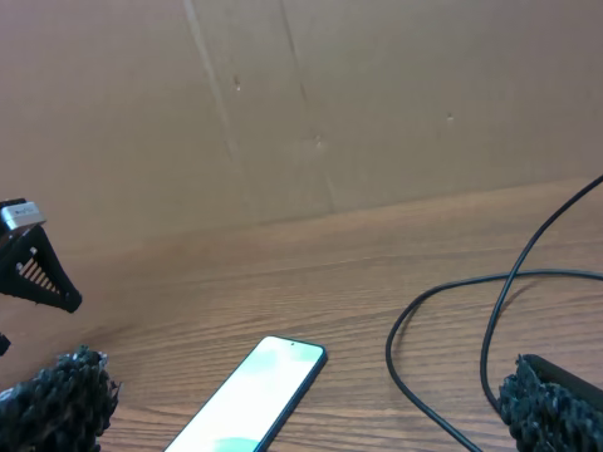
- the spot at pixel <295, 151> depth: 0.63m.
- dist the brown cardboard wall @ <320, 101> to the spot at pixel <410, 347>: 0.38m.
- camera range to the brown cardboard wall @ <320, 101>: 0.59m.
